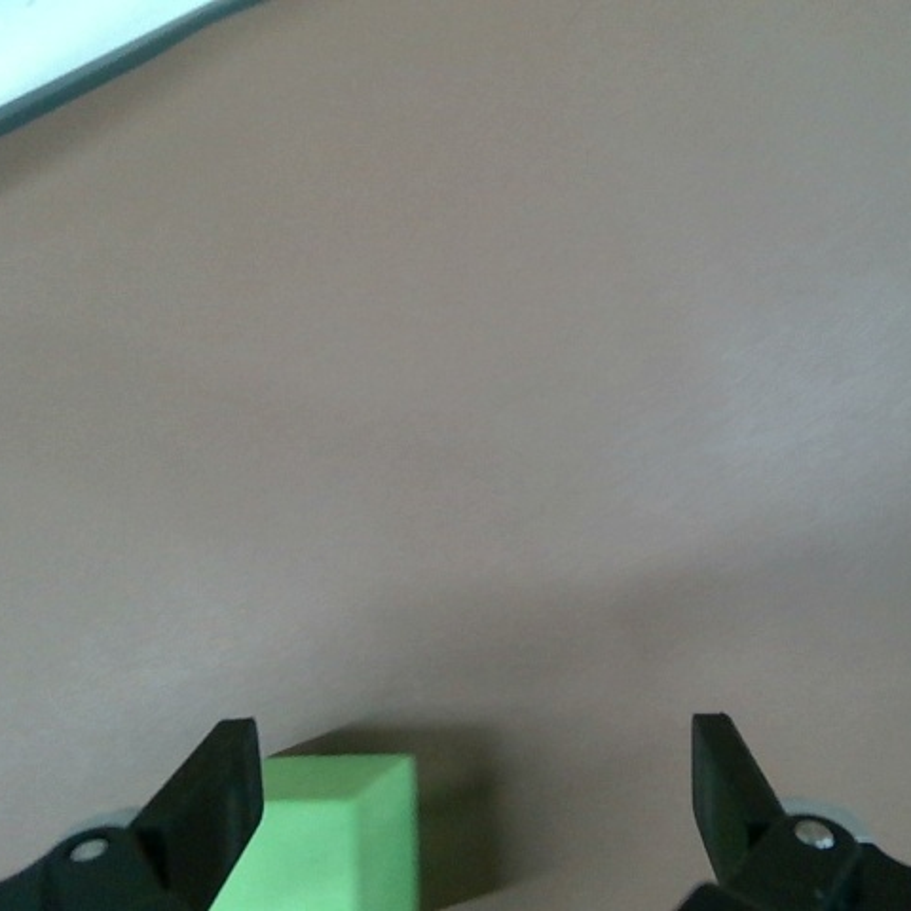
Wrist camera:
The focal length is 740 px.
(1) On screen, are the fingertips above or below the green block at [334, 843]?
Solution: Above.
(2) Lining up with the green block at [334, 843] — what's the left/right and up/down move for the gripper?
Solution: Left 4.7 centimeters / down 6.3 centimeters.
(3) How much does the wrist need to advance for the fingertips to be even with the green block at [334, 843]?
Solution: ~5.1 centimeters.
